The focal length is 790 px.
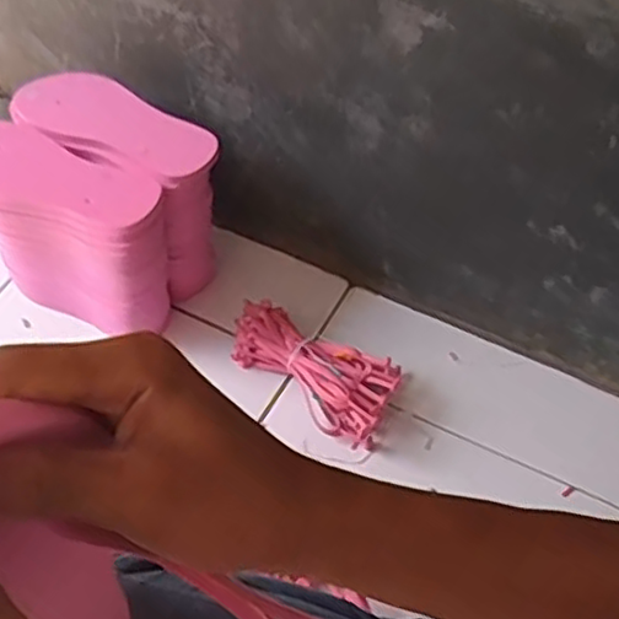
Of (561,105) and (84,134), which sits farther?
(84,134)

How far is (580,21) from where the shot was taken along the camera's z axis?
0.61 meters

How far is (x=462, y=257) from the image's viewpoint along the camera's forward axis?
2.804 feet

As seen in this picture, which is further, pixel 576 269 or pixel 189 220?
pixel 189 220

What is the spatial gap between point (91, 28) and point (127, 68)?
54 mm

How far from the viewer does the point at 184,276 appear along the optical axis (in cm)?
92.9

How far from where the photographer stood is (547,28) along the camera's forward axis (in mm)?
626

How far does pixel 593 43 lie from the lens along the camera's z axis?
0.61 meters

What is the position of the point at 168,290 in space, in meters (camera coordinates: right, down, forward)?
(-0.166, -0.022, 0.935)

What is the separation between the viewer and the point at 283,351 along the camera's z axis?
88.6 centimetres

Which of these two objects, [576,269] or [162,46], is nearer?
[576,269]

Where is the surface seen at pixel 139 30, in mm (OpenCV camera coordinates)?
(-183, -299, 877)

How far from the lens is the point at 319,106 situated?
2.675ft

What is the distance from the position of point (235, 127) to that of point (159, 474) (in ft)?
2.34

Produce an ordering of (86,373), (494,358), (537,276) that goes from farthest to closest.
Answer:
(494,358) → (537,276) → (86,373)

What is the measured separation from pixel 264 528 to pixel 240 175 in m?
0.73

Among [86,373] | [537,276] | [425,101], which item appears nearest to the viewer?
[86,373]

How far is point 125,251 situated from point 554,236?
16.54 inches

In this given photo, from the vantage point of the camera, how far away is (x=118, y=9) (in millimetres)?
870

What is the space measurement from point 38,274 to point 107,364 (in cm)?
73.1

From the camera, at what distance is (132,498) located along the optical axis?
0.23m

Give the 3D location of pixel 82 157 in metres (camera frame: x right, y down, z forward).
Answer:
(-0.235, -0.156, 0.837)

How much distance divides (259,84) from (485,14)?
0.895 feet
